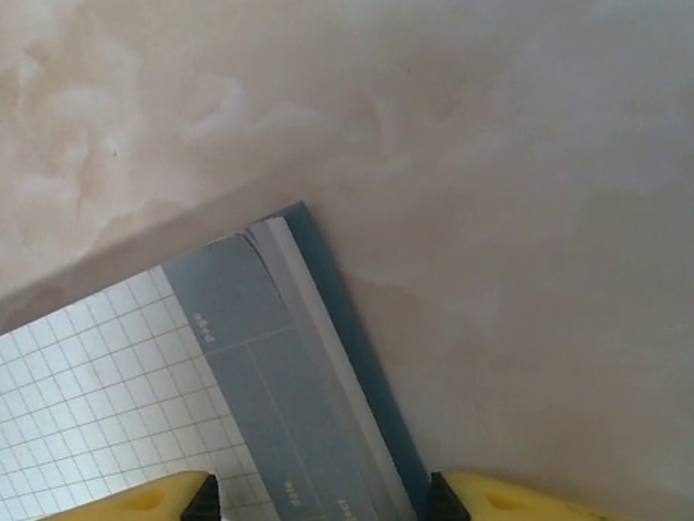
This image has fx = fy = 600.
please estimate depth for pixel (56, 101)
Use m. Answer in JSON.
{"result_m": 0.103}
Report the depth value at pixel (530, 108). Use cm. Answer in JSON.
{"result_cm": 7.6}
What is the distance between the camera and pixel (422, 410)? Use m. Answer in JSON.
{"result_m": 0.091}
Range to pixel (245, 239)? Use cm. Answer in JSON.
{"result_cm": 9.3}
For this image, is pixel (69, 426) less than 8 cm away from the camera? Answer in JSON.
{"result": false}
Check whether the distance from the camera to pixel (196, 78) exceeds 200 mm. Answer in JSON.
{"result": false}
